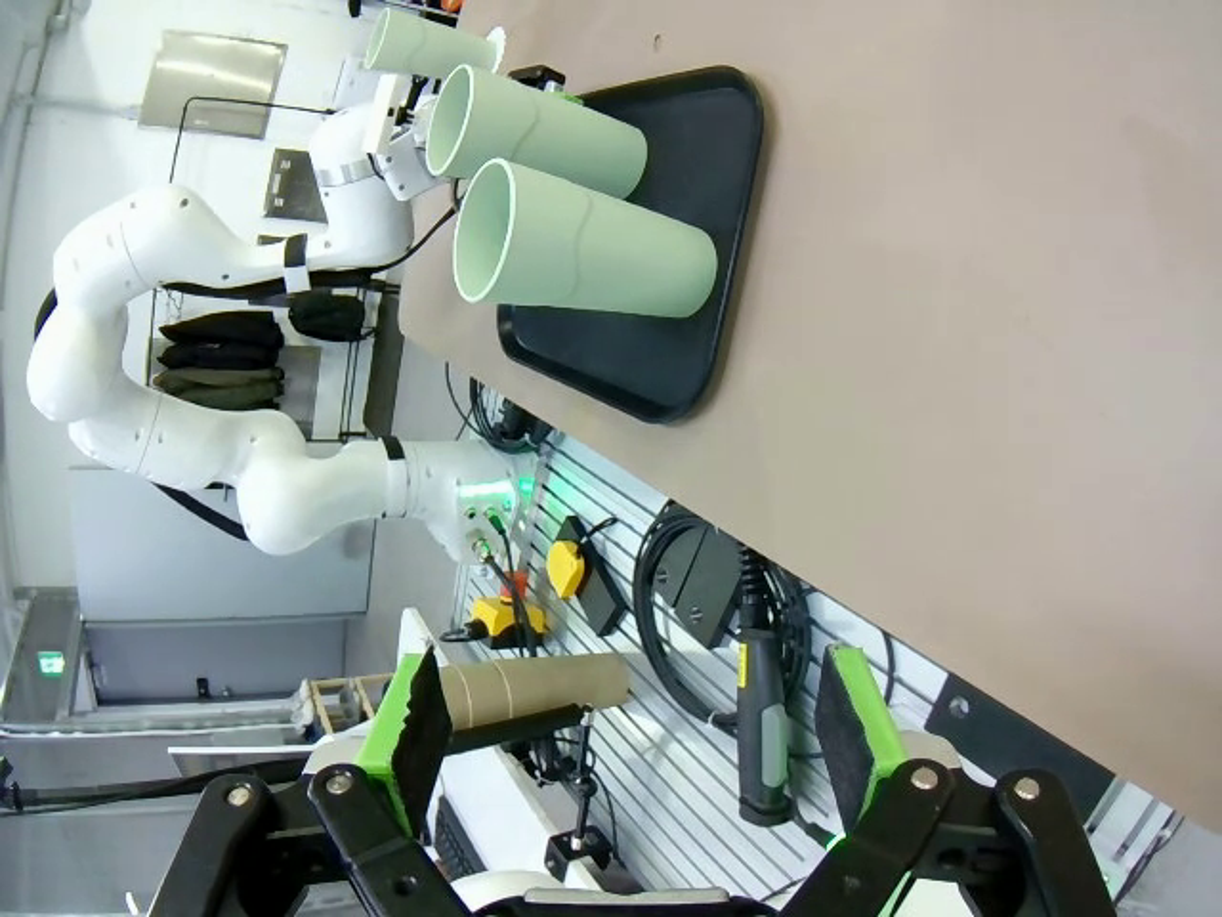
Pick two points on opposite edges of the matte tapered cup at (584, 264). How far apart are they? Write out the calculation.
Actual size ≈ 7.3 cm
Endpoints: (581, 308), (590, 190)
Size in the image = √((590 − 581)² + (308 − 190)²) = 118 px
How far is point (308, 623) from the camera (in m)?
4.469
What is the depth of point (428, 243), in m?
0.942
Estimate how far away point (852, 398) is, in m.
0.366
